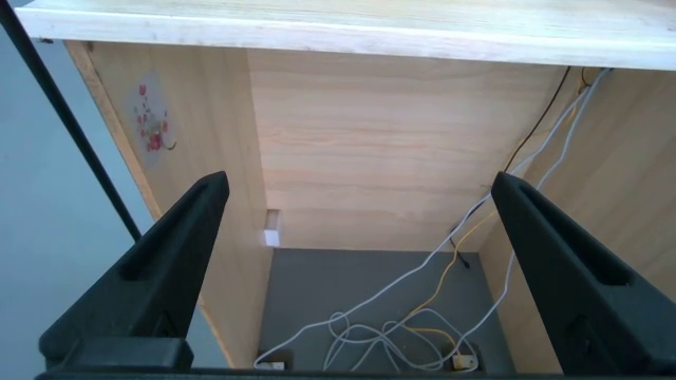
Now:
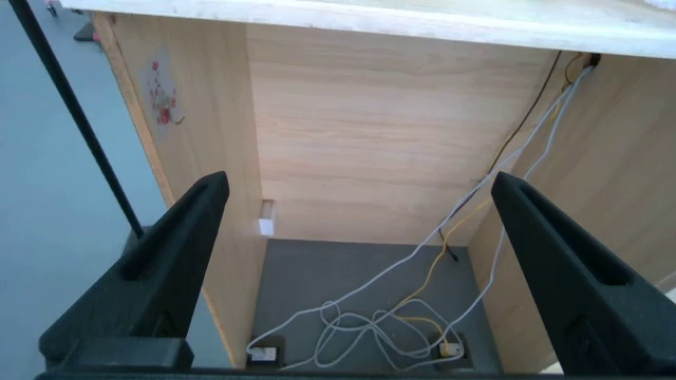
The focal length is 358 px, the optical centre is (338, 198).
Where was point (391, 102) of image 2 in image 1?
[397, 109]
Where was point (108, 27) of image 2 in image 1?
[85, 55]
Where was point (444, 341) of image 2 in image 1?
[457, 353]
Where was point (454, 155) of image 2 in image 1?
[464, 161]
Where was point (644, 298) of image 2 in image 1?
on the gripper
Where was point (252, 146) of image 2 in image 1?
[255, 157]
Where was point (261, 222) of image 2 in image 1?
[266, 233]
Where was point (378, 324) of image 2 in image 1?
[388, 336]
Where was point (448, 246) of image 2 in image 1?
[459, 252]
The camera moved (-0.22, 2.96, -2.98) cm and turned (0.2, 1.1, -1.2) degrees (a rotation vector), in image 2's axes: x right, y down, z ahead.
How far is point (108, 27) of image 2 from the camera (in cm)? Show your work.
Match in image 1: (85, 55)
Lens distortion: small
Corrected for the turn = (85, 55) rotated by (-0.2, -1.1, 1.2) degrees = (78, 49)
Parallax in x = 78 - 108 = -30 px
Pixels from centre = 78 - 338 = -260 px
Depth = (focal length * move right - pixels from centre * move ahead) / parallax = (358 * (-0.22) - (-260) * (-2.98)) / (-30) = (-78.76 - 774.8) / (-30) = -853.56 / (-30) = 28.5 cm
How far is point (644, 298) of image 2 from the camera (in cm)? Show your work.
Match in image 1: it moves with the camera, so can't triangulate
Depth ~ 8.1 cm
